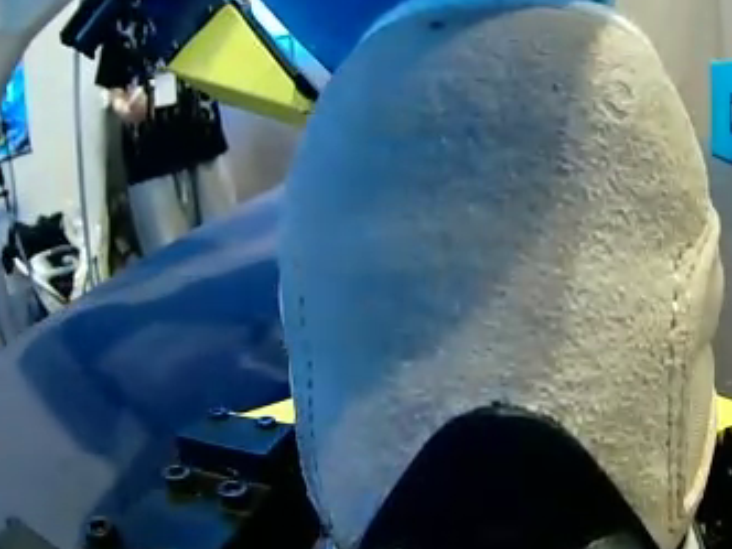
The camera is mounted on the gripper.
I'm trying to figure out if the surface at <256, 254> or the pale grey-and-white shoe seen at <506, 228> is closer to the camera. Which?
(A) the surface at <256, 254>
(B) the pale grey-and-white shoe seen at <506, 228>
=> (B)
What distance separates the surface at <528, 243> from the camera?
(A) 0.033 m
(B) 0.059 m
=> (B)
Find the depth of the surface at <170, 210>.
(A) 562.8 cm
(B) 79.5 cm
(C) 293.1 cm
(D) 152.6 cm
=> (D)
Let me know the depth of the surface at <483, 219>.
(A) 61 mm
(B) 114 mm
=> (A)
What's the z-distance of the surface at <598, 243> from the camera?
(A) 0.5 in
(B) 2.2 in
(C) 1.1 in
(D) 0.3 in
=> (B)
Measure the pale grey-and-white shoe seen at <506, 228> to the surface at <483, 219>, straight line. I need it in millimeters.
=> 3 mm
